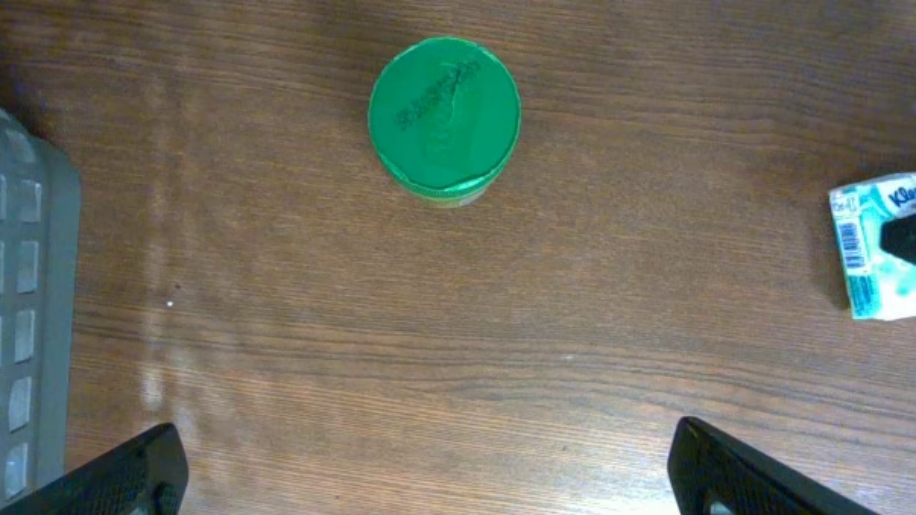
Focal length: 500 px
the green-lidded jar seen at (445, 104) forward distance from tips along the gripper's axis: 15.0 cm
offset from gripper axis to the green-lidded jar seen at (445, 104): right 0.7 cm, then up 4.5 cm
